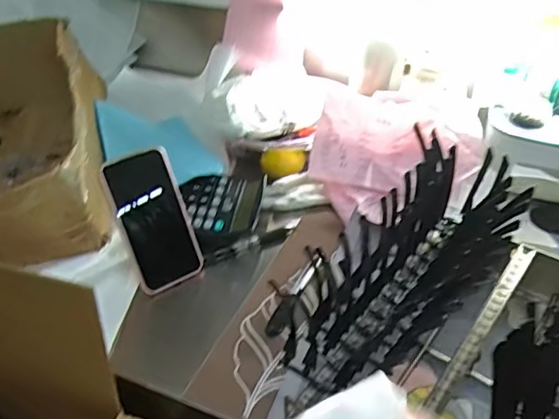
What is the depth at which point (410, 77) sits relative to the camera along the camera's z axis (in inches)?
31.71

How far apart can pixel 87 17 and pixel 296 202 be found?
676mm

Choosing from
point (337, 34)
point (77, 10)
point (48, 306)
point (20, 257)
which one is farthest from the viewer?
point (77, 10)

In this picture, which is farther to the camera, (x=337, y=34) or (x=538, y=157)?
(x=337, y=34)

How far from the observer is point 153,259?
2.017 ft

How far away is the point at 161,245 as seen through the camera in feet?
2.035

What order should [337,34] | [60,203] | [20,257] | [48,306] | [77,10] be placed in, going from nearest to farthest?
[60,203] → [20,257] → [48,306] → [337,34] → [77,10]

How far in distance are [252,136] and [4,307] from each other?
414 millimetres

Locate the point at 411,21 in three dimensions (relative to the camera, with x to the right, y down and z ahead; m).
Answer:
(0.204, -0.290, 0.809)

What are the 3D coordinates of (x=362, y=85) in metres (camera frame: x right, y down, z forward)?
(0.160, -0.239, 1.007)

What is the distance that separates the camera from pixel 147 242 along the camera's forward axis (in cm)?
61.0

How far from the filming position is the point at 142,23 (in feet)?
3.410

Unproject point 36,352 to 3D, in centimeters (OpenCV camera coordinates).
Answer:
(-37.0, 21.8, 79.8)

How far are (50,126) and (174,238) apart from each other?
0.413 metres

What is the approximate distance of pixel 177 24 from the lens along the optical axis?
104.6 cm

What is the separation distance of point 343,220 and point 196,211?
198 millimetres

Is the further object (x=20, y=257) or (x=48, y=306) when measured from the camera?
(x=48, y=306)

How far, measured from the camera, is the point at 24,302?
2.415ft

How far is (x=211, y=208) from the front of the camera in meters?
0.708

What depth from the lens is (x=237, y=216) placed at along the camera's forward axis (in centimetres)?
70.1

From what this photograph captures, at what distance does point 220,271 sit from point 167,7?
619mm

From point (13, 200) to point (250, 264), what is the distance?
294 millimetres

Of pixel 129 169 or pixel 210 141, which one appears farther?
pixel 210 141
